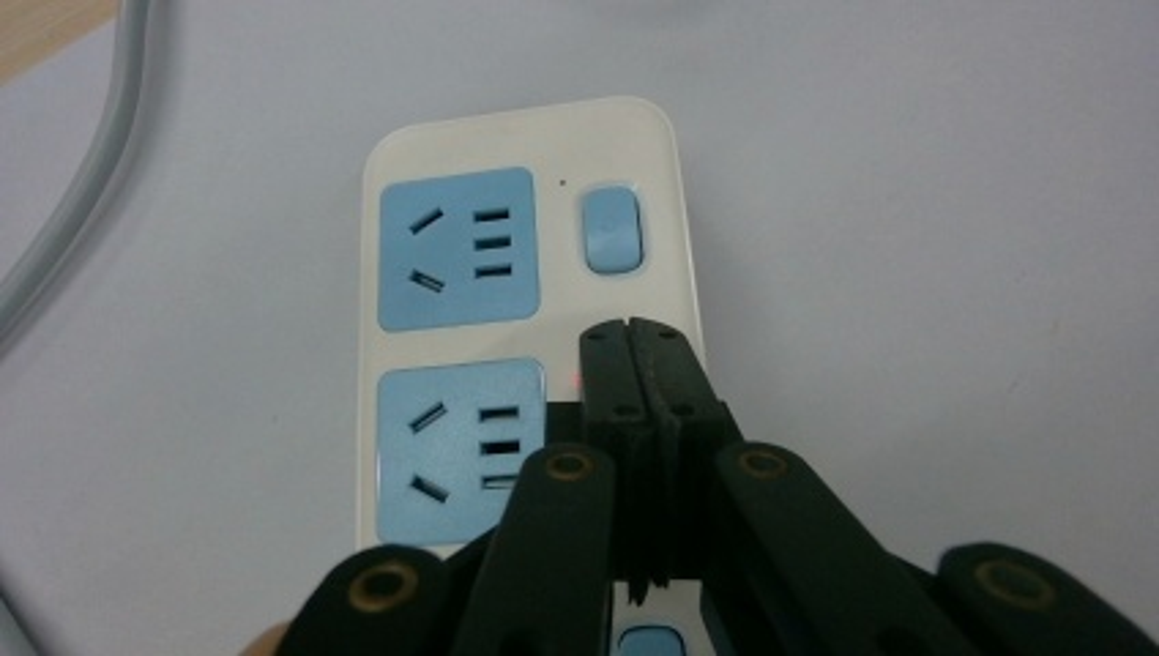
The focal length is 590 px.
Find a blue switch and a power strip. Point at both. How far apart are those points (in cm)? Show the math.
Blue switch: at (613, 241), depth ≈ 12.0 cm
Power strip: at (526, 220), depth ≈ 12.5 cm
Difference in the image plane ≈ 1.9 cm
Depth difference = 12.5 - 12.0 = 0.5 cm
Total distance = √(difference in the image plane² + depth difference²) = √(1.9² + 0.5²) = 2.0 cm
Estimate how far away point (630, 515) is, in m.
0.078
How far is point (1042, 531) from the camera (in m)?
0.125
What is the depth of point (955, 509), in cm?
12.8
